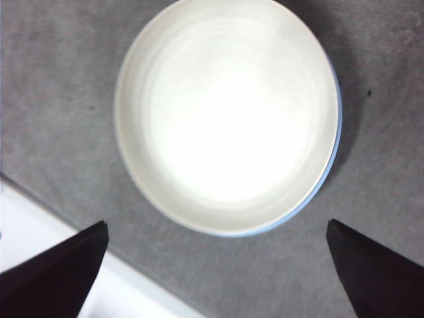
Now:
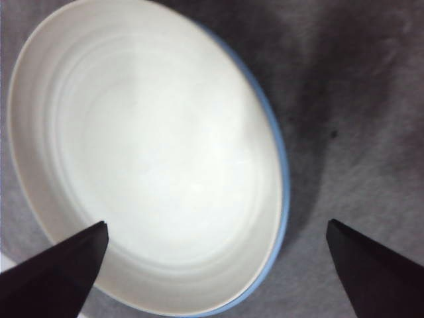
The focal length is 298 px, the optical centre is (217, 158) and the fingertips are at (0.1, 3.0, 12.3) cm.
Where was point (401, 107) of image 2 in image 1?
[415, 73]
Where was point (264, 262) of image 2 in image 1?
[311, 188]
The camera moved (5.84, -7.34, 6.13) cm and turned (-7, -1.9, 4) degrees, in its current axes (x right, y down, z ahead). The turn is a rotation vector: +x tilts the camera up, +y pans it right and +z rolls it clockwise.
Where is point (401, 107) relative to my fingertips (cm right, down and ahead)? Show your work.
Match in image 1: (415, 73)
Lens distortion: small
With the camera's turn undone = (415, 73) rotated by (7, 1.9, -4) degrees = (431, 14)
Parallax in y = 14 − 107 = -93 px
Pixels from centre = 14 − 158 = -144 px
Depth = (focal length × move down − pixels from centre × move ahead) / parallax = (298 × (-7.34) − (-144) × 6.13) / (-93) = (-2187.32 − (-882.72)) / (-93) = -1304.6 / (-93) = 14.0 cm
Right of the camera = (x − centre x) × depth / focal length = (401 − 217) × 14.0 / 298 = 8.6 cm
Down from the camera = (y − centre y) × depth / focal length = (107 − 158) × 14.0 / 298 = -2.4 cm
From the fingertips = (right, down, depth) − fingertips = (8.6, -2.4, 14.0) − (0.1, 3.0, 12.3) = (8.5, -5.4, 1.7) cm
Between the fingers? no
